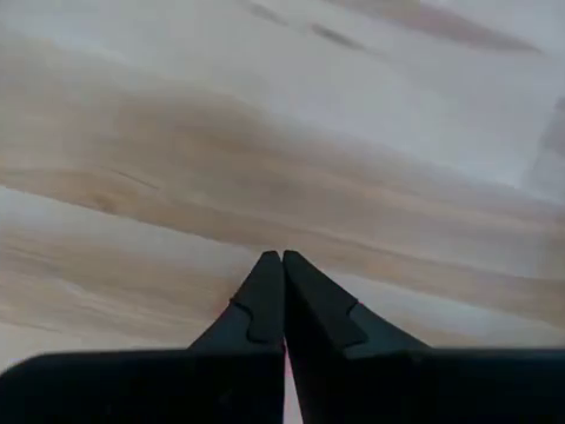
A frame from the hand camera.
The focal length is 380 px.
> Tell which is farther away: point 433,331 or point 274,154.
Point 433,331.
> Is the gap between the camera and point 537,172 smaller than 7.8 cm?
Nope.
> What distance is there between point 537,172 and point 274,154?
9.3 cm.
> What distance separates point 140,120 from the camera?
11.0 cm.
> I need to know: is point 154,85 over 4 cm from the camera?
Yep.
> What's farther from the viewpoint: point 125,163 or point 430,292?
Point 430,292.
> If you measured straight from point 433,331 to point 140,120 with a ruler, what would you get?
12.8 cm.
